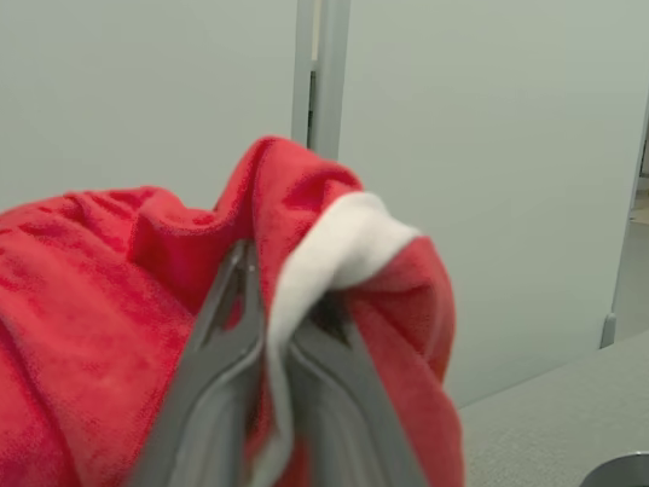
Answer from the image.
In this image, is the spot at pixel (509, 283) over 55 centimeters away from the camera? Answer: yes
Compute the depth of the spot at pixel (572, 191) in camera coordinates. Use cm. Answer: about 123.1 centimeters
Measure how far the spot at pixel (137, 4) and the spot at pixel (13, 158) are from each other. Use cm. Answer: about 20.5 centimeters
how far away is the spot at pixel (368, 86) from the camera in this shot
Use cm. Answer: about 81.7 centimeters
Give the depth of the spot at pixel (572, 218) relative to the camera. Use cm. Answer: about 125.3 centimeters
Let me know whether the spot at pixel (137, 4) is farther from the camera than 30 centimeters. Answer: yes
